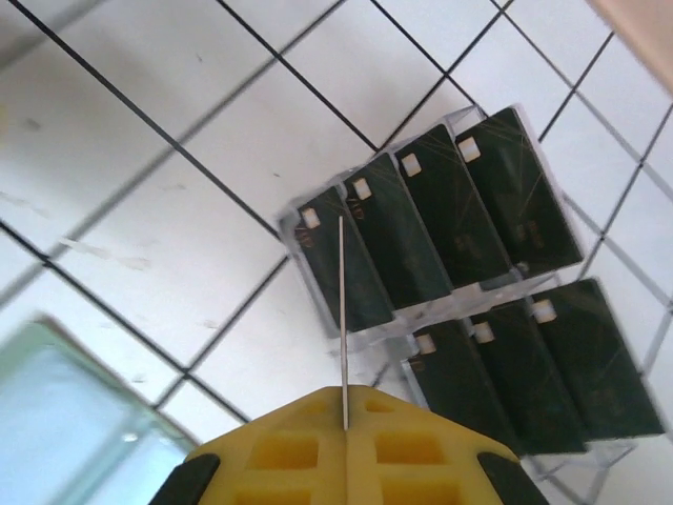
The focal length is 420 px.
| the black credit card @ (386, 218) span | 8 centimeters |
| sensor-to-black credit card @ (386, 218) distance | 23 centimeters |
